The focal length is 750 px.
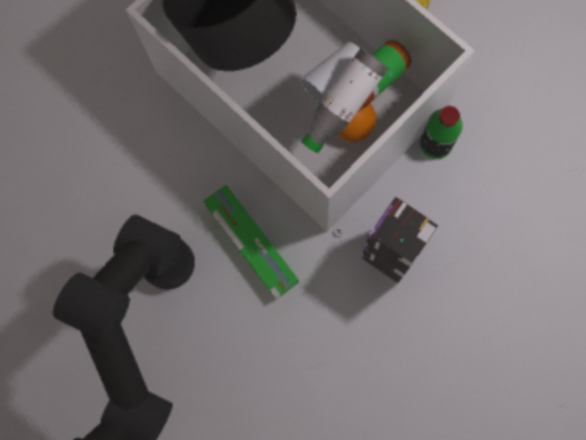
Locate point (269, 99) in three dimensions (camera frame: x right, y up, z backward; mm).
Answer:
(-40, 203, -1268)

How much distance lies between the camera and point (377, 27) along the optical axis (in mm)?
1208

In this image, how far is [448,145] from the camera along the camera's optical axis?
1.168 meters

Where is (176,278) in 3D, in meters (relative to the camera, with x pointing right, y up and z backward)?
(-0.177, -0.090, -1.173)

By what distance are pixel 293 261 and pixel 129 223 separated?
11.30 inches

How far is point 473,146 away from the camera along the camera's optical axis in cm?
124.2

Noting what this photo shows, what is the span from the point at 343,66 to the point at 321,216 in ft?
0.750

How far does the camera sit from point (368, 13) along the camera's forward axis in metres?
1.195

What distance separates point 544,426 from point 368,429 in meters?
0.268

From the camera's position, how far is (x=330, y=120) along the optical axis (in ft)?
3.408

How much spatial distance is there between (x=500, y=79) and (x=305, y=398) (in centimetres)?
62.3

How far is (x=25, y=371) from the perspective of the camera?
3.888 feet

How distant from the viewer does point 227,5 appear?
3.767 feet

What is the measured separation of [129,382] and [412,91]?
2.152ft

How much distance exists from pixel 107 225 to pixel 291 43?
0.434m

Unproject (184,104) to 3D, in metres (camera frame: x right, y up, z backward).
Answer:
(-0.182, 0.195, -1.274)

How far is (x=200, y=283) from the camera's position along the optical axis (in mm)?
1206

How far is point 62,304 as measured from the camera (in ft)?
3.061
